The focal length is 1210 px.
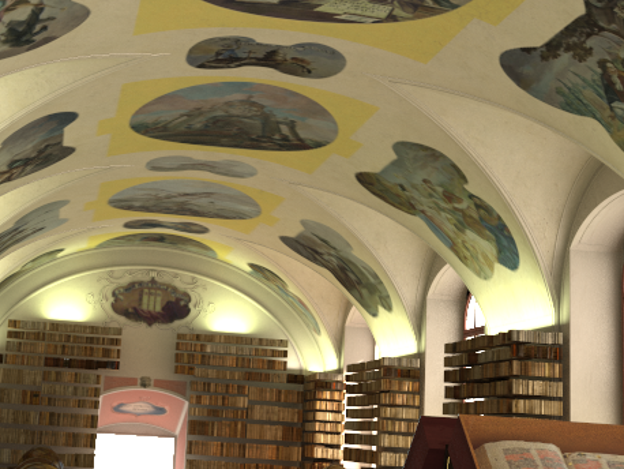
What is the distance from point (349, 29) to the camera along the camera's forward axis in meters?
16.9

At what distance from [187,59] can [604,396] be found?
29.0 feet

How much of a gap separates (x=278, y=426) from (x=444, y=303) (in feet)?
32.2

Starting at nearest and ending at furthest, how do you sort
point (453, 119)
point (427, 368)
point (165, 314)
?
point (453, 119) → point (427, 368) → point (165, 314)

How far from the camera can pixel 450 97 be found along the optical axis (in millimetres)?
18718

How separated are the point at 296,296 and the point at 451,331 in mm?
8895

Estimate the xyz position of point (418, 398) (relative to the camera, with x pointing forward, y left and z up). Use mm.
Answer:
(28476, -2435, -3775)

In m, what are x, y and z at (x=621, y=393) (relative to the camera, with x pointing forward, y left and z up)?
(20.65, -5.07, -2.60)

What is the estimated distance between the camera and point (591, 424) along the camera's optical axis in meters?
6.88

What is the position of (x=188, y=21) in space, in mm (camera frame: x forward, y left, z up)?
(16497, 1699, 2945)

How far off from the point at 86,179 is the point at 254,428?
12.9 metres

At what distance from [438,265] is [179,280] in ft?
38.7

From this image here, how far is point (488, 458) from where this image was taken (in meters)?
6.49

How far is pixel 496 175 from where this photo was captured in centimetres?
2021

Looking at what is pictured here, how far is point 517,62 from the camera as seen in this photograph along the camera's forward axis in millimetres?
16290

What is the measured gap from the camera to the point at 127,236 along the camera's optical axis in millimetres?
35426

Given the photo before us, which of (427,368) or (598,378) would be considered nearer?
(598,378)

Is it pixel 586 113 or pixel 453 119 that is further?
pixel 453 119

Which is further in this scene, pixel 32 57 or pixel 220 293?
pixel 220 293

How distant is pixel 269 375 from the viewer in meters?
36.6

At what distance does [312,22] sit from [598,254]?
716 cm

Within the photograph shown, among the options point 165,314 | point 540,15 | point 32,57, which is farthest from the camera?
point 165,314

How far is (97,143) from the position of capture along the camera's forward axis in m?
22.8
